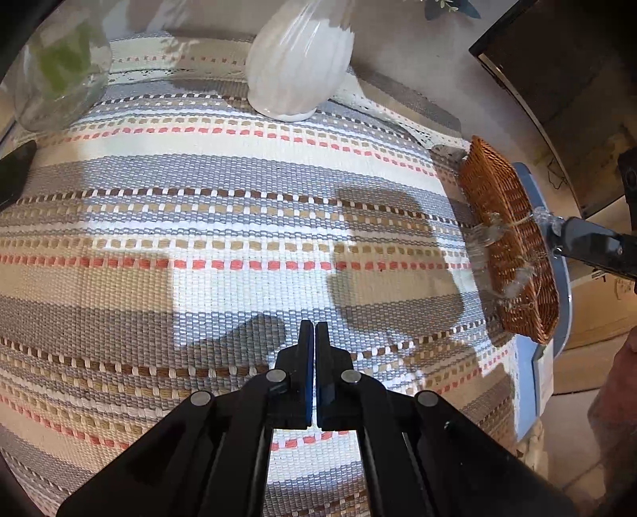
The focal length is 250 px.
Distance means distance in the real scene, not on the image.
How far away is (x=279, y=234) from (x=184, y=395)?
0.422 ft

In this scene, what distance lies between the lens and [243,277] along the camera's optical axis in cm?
15.6

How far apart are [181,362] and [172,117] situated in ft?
0.689

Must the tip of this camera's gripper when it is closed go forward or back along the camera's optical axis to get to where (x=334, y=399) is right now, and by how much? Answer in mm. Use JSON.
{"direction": "back", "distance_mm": 58}

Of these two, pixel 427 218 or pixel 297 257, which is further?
pixel 427 218

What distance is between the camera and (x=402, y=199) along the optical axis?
241 millimetres

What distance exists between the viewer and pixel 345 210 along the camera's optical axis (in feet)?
0.676

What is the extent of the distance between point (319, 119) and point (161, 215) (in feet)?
0.618

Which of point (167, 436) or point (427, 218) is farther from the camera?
point (427, 218)

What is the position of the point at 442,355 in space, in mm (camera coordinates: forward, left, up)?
(199, -120, -87)

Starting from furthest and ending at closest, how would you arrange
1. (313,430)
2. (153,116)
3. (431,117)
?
(431,117) > (153,116) > (313,430)

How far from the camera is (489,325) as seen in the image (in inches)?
9.48

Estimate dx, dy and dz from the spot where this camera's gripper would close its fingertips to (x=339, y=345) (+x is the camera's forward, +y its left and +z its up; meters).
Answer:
(0.035, -0.017, -0.023)

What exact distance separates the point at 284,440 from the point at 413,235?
211mm

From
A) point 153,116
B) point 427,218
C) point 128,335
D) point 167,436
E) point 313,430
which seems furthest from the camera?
point 427,218

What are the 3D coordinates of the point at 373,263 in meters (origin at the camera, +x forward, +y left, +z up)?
(0.199, -0.047, 0.001)

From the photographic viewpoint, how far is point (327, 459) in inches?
5.30

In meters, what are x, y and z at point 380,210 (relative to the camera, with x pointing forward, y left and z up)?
(0.220, -0.060, 0.050)

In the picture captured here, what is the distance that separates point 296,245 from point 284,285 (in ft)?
0.105

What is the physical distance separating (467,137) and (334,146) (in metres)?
0.283

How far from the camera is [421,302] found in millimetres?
207

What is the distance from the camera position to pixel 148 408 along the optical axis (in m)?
0.105

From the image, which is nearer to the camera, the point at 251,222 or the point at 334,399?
the point at 334,399

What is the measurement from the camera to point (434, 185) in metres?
0.276

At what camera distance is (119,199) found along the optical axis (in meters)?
0.135

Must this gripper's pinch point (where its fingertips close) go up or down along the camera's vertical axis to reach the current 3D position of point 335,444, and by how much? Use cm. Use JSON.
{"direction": "down", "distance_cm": 9.4}

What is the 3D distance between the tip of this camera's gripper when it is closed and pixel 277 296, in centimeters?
4.2
